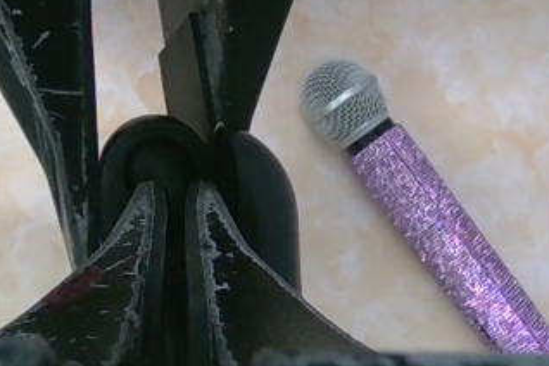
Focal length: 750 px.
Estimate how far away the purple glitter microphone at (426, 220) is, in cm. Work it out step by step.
Actual size ~ 3.8 cm
Edges: (404, 237), (456, 200)
Size in the image = sqrt((456 - 404)**2 + (237 - 200)**2) = 64 px
Depth = focal length * actual size / size in the image = 750 * 3.8 / 64 = 44.5 cm
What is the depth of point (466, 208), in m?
0.488
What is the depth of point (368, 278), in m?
0.465
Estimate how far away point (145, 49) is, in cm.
49.9
